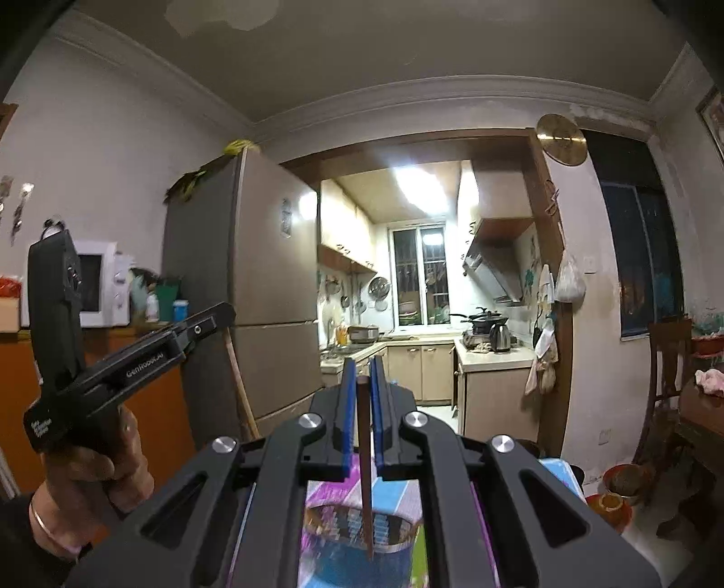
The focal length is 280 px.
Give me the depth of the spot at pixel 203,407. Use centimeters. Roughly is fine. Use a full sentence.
The spot at pixel 203,407 sits 94 cm from the camera.
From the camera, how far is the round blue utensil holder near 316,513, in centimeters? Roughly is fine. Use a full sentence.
Relative to the camera, the round blue utensil holder near 316,513 sits at a depth of 30 cm.
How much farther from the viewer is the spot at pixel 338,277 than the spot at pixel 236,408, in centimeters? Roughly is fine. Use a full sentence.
The camera's distance to the spot at pixel 338,277 is greater than its distance to the spot at pixel 236,408 by 241 cm.
